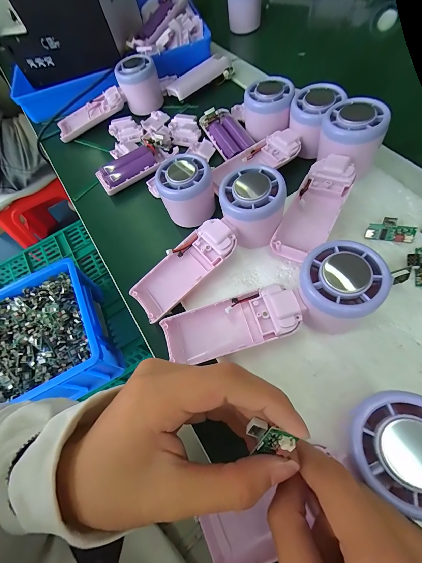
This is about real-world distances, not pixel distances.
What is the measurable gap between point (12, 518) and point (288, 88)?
46.1 centimetres

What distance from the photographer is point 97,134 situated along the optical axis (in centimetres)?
39.7

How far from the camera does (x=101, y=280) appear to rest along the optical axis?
2.298ft

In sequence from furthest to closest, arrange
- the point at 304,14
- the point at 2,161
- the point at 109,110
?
the point at 2,161
the point at 304,14
the point at 109,110

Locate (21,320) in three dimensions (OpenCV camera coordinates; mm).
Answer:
(-393, 80, 552)

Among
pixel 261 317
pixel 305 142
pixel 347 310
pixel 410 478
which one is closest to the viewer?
pixel 410 478

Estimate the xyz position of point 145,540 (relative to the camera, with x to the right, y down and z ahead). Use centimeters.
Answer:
(-6.3, 24.6, 25.3)

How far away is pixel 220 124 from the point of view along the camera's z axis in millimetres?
340

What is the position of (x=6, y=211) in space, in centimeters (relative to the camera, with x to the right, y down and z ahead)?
(-62.8, -21.4, 82.0)

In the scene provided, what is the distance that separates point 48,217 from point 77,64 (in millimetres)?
945

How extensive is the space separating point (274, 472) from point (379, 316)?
150mm

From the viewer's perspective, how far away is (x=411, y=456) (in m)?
0.131

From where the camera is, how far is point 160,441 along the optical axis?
131 millimetres

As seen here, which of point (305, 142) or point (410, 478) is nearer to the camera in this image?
point (410, 478)

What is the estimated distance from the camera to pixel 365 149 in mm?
240

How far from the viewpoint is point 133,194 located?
346 millimetres

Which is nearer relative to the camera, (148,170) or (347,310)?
(347,310)

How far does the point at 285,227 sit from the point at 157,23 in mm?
402

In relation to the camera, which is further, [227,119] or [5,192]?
[5,192]

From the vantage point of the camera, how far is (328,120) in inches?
9.89

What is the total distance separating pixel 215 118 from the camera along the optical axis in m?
0.344

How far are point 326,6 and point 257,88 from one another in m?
0.386

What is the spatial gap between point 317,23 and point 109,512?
2.508 feet
